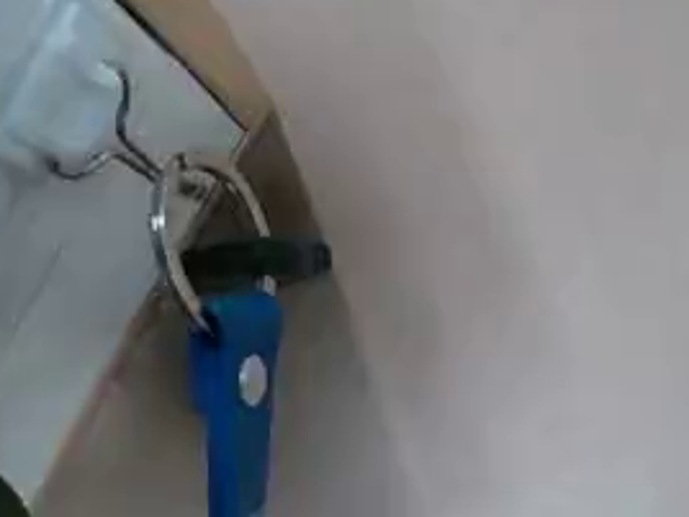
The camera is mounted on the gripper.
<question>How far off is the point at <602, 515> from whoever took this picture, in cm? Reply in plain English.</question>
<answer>I'd say 30 cm.</answer>
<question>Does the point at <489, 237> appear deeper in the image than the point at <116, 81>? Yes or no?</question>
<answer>Yes</answer>
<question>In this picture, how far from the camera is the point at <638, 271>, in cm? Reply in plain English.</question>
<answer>Roughly 31 cm from the viewpoint.</answer>
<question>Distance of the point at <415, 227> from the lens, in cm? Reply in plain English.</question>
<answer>The depth is 31 cm.</answer>
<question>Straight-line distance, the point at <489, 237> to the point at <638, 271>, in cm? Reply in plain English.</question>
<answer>Estimated: 5 cm.</answer>
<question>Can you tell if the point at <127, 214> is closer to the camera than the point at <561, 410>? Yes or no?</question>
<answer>Yes</answer>
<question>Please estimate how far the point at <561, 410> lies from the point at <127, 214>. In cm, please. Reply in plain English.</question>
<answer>Straight line: 15 cm.</answer>
